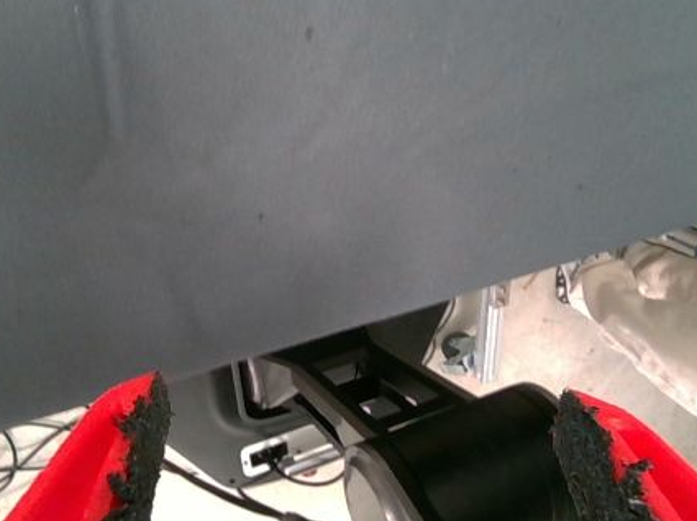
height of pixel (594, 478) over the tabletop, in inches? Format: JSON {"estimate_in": 3.9}
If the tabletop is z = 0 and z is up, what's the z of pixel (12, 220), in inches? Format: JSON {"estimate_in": 0.0}
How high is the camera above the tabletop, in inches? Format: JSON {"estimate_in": 5.7}
